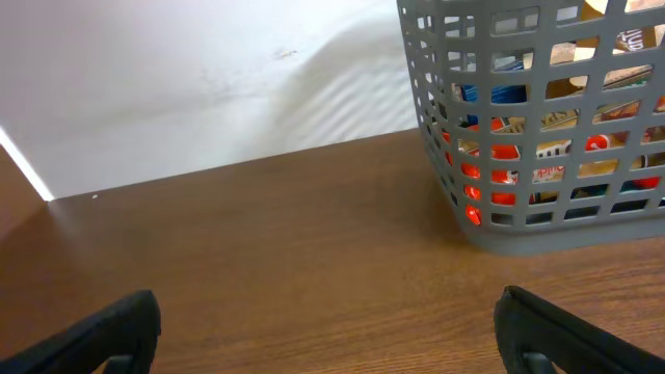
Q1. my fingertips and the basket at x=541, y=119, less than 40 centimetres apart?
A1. Yes

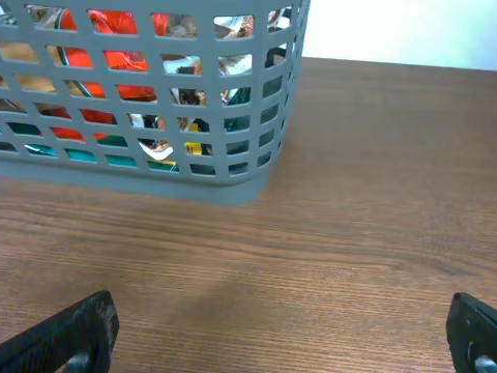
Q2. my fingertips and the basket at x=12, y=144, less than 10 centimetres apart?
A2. No

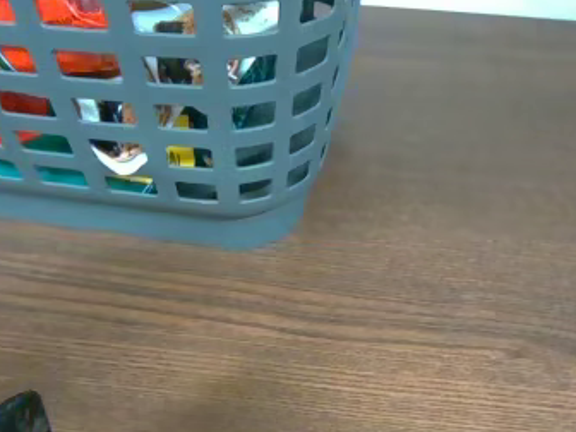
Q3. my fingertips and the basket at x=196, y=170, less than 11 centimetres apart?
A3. No

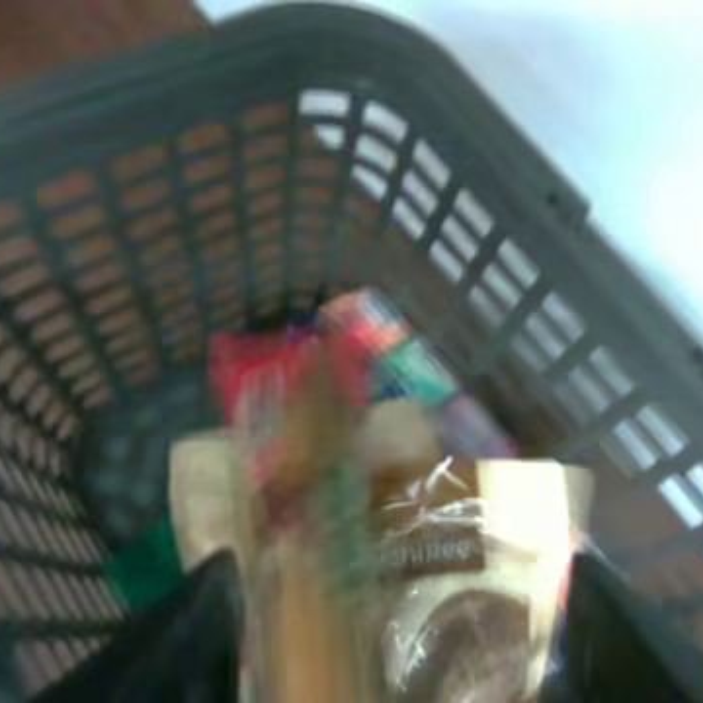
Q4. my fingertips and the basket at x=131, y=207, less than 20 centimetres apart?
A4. No

